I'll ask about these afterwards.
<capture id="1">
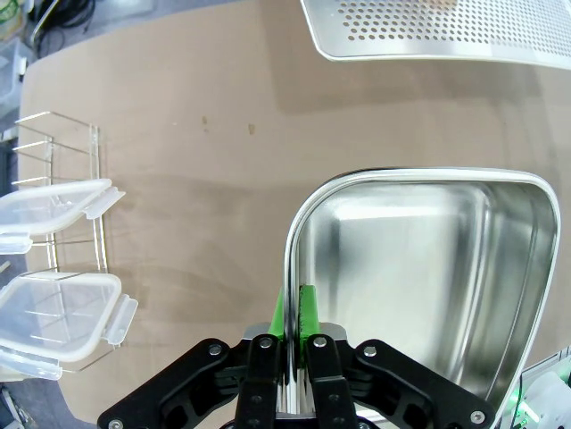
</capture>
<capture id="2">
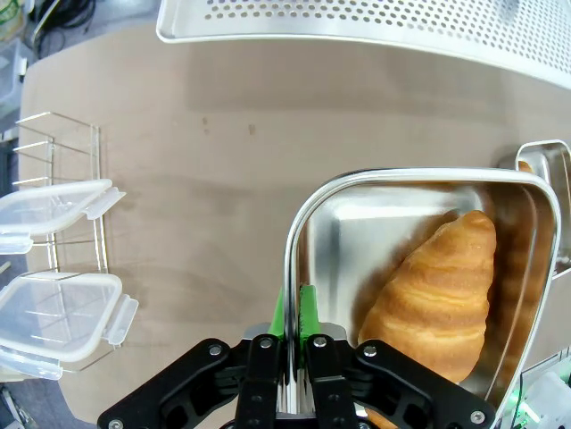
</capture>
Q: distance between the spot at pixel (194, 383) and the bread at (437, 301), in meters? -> 0.115
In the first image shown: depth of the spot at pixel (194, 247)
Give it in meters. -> 0.374
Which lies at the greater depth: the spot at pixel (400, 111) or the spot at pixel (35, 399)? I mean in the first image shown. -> spot at pixel (35, 399)
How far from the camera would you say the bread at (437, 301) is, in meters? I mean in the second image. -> 0.141
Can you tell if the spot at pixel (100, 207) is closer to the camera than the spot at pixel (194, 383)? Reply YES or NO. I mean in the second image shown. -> NO
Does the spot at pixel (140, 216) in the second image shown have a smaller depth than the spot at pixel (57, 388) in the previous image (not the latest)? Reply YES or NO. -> YES
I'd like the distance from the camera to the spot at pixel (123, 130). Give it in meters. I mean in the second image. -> 0.372
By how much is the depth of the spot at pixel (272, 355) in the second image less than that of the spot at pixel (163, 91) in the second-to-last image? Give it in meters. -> 0.271
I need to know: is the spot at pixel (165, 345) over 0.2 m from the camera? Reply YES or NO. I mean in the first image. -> YES
